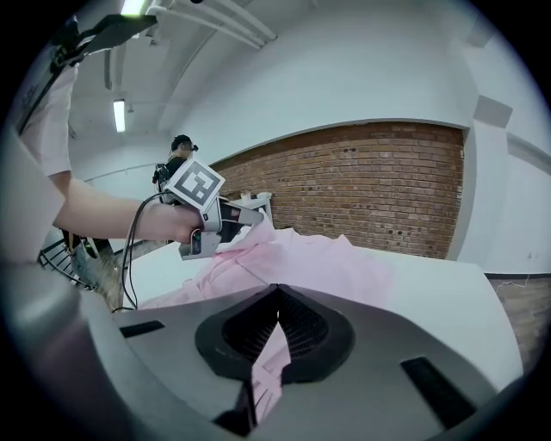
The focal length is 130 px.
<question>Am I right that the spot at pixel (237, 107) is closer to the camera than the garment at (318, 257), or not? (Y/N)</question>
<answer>N.</answer>
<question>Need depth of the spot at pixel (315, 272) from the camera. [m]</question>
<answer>0.290 m.</answer>
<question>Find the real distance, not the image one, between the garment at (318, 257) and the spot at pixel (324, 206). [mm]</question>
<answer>1099 mm.</answer>
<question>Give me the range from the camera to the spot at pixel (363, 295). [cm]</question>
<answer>20.2 cm.</answer>
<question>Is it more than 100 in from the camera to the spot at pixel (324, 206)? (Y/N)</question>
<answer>N.</answer>
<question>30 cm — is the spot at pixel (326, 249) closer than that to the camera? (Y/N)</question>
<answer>N.</answer>
